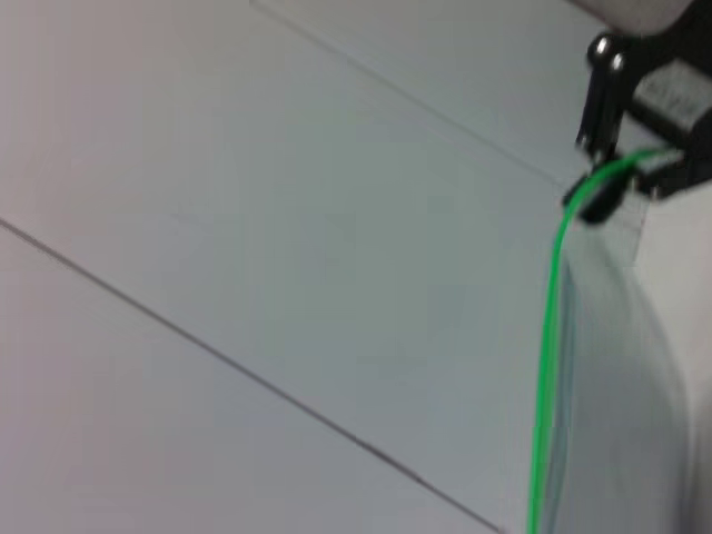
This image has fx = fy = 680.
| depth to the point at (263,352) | 50 centimetres. |
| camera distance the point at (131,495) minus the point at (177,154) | -15 centimetres. |
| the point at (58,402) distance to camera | 44 centimetres. |
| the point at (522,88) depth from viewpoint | 78 centimetres. |
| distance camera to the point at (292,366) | 50 centimetres. |
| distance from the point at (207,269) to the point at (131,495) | 17 centimetres. |
